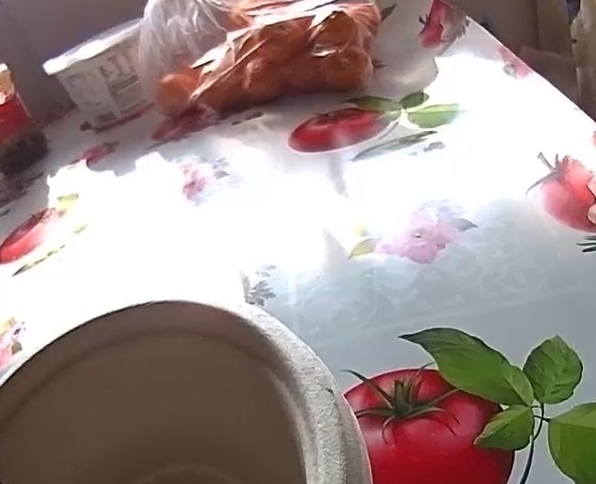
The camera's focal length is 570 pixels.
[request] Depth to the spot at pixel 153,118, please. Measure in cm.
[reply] ~53.7 cm
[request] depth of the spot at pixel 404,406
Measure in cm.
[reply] ~18.4 cm
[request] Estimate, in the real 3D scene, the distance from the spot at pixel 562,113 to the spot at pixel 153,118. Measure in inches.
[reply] ~15.0 in
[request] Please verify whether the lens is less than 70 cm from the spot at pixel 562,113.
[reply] yes
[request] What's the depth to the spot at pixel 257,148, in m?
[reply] ~0.392 m
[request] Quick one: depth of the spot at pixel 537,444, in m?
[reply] ~0.157 m
